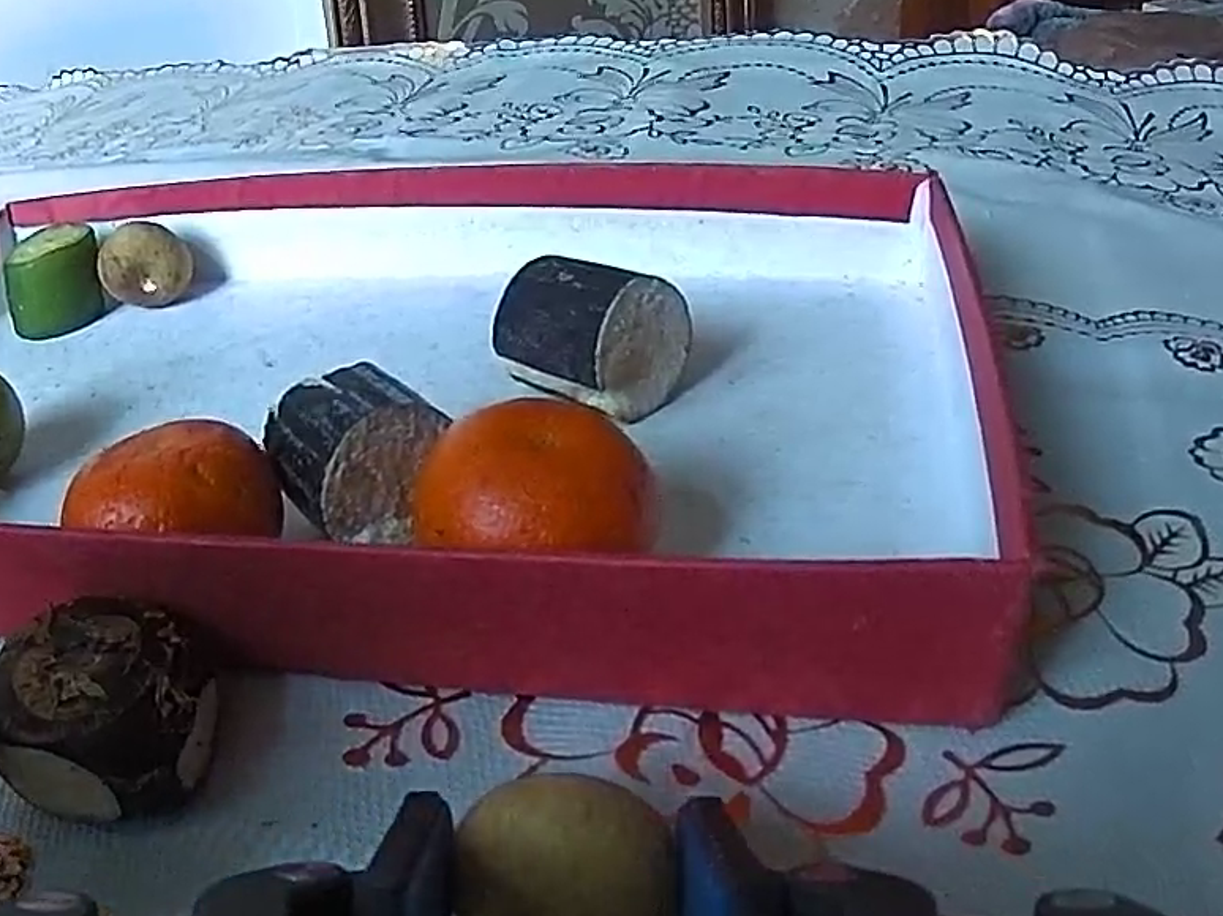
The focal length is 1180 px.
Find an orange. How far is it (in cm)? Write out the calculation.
Pixel: (530, 471)
Edges: (418, 472), (653, 476)
Apparent size = √((653 − 418)² + (476 − 472)²) = 235 px
Real size ≈ 4.1 cm
Depth = focal length × real size ÷ apparent size = 1180 × 4.1 ÷ 235 = 20.6 cm
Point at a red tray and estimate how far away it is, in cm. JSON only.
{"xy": [836, 442], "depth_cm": 25.7}
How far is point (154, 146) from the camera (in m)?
0.55
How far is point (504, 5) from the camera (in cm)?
94.0
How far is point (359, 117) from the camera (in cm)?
54.5
